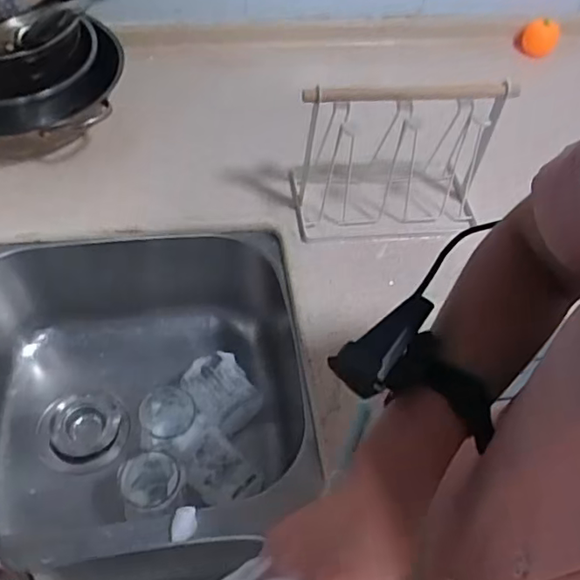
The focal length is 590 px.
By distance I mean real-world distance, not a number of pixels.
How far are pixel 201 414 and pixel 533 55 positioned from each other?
859 mm

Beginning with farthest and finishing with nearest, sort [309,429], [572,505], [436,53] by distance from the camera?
[436,53], [309,429], [572,505]

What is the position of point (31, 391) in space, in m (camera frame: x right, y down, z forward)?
(-0.344, 0.135, 0.782)

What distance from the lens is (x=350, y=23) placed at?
40.79 inches

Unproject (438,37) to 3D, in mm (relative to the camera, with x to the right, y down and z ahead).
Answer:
(266, -451, 1051)

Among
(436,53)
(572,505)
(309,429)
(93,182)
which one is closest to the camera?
(572,505)

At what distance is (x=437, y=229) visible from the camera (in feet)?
2.499

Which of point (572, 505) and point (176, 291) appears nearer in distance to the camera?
point (572, 505)

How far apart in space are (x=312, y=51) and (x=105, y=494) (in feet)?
2.509

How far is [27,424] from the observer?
2.489 ft

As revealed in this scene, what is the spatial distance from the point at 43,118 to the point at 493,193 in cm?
80.4

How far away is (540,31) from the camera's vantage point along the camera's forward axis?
1040mm

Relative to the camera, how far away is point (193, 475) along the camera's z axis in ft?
2.286

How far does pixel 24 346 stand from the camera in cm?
78.8

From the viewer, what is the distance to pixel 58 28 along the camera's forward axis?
0.727 meters

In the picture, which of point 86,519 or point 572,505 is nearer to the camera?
point 572,505

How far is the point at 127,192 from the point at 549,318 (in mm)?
541

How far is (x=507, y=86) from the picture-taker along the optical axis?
2.160ft

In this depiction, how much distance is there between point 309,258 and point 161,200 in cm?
20.9

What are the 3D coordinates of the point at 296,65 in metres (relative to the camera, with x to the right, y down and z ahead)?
(0.011, -0.381, 1.000)

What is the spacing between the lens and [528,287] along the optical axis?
435 mm

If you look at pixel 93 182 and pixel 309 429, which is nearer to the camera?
pixel 309 429

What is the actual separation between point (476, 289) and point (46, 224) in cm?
52.2
